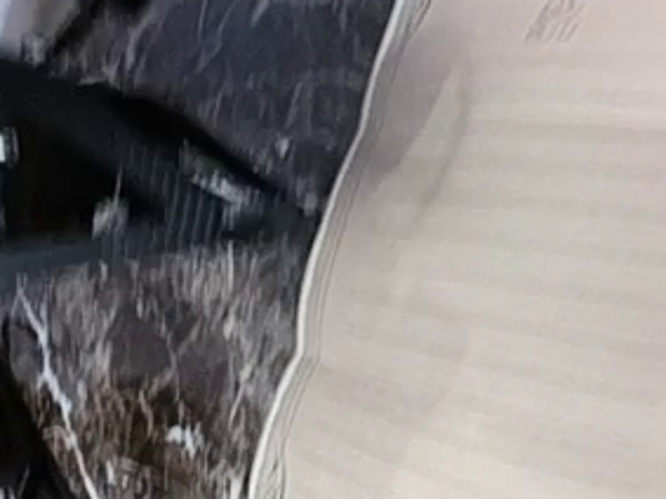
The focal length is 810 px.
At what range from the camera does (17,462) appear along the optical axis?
0.467m

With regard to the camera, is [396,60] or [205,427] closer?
[396,60]

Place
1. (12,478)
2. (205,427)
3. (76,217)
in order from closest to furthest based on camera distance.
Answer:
(76,217), (205,427), (12,478)

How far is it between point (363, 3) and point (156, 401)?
208mm

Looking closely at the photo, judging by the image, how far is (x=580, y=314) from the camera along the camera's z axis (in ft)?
0.727

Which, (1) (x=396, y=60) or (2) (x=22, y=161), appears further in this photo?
(1) (x=396, y=60)

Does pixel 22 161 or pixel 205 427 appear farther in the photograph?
pixel 205 427

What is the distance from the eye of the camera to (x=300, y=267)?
322 millimetres

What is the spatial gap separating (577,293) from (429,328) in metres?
0.056

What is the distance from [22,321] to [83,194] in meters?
0.350

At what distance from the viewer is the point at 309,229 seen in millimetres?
324

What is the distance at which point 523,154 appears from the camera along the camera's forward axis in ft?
0.829

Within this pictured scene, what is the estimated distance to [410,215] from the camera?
0.931 feet

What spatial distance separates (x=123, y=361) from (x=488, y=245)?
232 millimetres

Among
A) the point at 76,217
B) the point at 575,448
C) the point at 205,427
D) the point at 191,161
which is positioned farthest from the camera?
the point at 205,427

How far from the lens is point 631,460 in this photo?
0.648 ft

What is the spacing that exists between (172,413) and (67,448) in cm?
11.4

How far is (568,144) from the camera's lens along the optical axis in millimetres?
241

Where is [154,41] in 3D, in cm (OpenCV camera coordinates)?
(-11.8, -13.3, 50.5)

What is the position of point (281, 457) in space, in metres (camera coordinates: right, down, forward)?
(-0.020, 0.078, 0.296)

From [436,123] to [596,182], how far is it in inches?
2.97

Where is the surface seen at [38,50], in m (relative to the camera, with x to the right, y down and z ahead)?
(-0.104, -0.067, 0.264)

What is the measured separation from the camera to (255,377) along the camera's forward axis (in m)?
0.325
